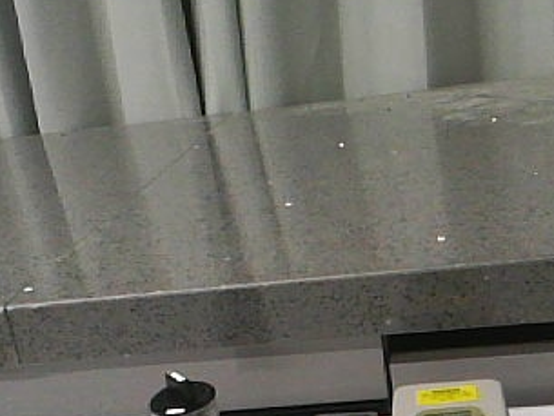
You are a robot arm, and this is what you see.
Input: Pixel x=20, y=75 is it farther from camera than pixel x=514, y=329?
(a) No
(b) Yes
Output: b
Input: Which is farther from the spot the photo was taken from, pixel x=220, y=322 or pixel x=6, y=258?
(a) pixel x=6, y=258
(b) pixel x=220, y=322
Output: a
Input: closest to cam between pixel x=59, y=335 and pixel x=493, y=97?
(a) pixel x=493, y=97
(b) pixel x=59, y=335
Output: b
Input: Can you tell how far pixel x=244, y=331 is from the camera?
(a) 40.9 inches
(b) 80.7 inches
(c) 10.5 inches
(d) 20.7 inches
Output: d
